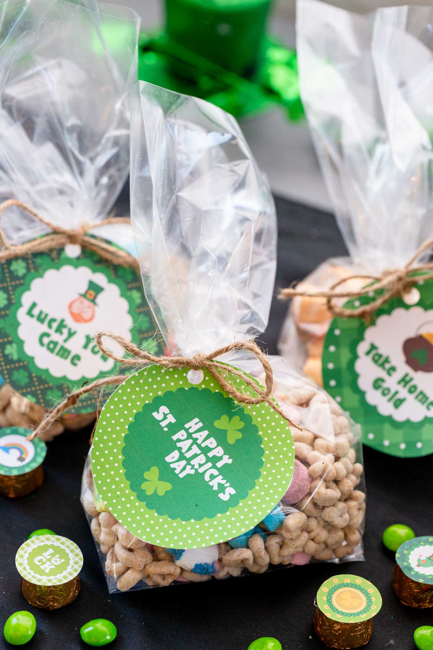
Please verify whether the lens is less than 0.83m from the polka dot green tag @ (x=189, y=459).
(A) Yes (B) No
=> (A)
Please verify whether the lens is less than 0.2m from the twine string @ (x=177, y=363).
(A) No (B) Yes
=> (A)
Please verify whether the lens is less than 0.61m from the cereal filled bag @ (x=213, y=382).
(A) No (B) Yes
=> (B)
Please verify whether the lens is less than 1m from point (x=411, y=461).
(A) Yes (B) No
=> (A)
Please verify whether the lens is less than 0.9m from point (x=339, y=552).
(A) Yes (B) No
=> (A)
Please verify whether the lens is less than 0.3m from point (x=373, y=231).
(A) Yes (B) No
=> (B)
